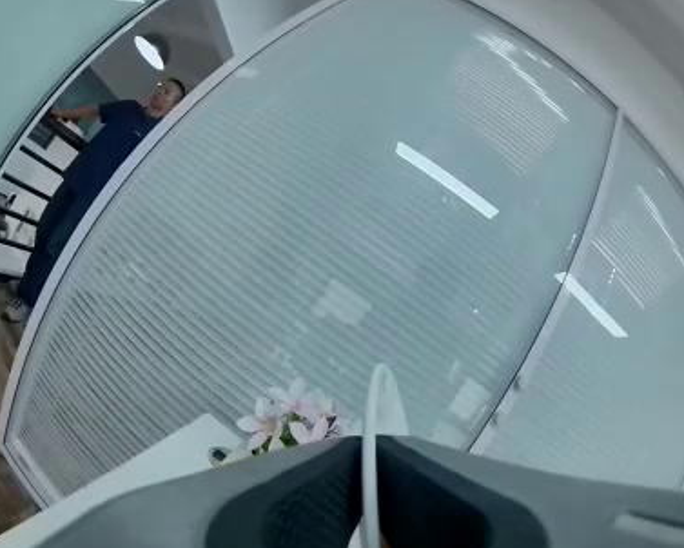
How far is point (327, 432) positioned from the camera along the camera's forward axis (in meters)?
0.304

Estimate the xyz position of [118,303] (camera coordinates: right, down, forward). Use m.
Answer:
(-0.545, 0.059, 0.574)

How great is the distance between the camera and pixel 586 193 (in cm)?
64.7

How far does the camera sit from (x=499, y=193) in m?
0.636

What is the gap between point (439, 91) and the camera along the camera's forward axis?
2.315ft

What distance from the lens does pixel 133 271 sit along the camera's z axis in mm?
591

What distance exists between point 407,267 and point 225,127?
1.942 feet

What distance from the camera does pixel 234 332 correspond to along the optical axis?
56.0cm

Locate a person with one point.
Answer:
(113, 146)

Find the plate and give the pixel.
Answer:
[369,476]

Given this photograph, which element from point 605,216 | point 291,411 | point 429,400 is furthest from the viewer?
point 605,216

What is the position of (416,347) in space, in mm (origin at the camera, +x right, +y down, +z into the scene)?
(158, 156, 553)

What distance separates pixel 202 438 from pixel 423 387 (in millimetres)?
437

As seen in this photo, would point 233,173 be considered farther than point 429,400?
Yes

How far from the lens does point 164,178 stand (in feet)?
2.110

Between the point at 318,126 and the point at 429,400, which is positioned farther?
the point at 318,126

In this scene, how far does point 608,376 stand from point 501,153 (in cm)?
69.6

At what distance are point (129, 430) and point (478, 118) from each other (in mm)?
1215

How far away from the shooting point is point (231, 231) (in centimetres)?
61.1
